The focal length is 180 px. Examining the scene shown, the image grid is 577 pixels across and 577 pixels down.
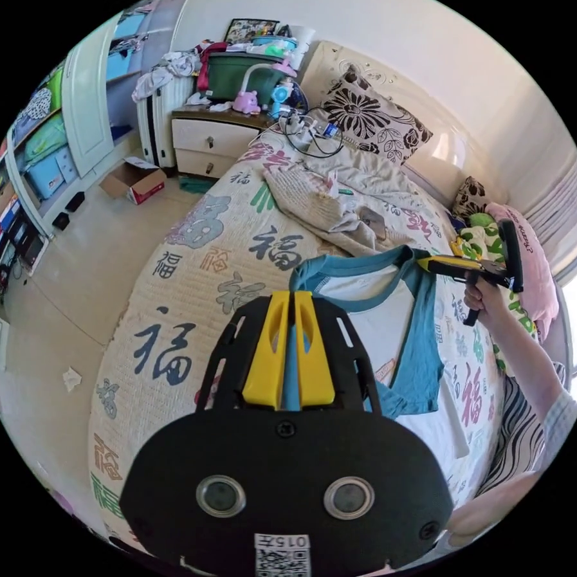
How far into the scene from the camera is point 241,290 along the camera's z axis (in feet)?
0.920

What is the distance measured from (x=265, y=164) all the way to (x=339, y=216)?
0.276 meters

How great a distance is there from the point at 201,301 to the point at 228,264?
7.8cm

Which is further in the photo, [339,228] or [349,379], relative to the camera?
[339,228]

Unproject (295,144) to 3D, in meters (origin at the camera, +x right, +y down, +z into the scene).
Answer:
(0.024, -0.528, 0.535)

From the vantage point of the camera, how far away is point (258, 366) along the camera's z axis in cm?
7.2

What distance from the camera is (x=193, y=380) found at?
206 mm

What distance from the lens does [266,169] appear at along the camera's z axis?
41.1cm

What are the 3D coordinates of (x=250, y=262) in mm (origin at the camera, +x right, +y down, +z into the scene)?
(-66, -44, 306)

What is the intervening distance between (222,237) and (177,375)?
24.4 cm

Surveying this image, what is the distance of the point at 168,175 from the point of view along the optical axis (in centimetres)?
81.9

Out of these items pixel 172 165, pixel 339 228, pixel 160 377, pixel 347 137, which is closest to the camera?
pixel 160 377

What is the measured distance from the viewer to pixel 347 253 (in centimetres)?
35.8

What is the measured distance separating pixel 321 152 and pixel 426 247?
50.4cm

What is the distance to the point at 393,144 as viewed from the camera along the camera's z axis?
0.598m

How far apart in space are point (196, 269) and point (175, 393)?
0.193 metres

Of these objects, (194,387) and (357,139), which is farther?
(357,139)

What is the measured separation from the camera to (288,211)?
38.0cm

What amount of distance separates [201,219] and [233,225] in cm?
7.0

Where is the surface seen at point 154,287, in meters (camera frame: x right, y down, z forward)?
(-0.218, -0.002, 0.245)

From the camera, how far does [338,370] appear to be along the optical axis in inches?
2.71

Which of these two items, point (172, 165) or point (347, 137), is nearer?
point (347, 137)

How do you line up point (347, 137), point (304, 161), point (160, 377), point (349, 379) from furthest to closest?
point (347, 137)
point (304, 161)
point (160, 377)
point (349, 379)
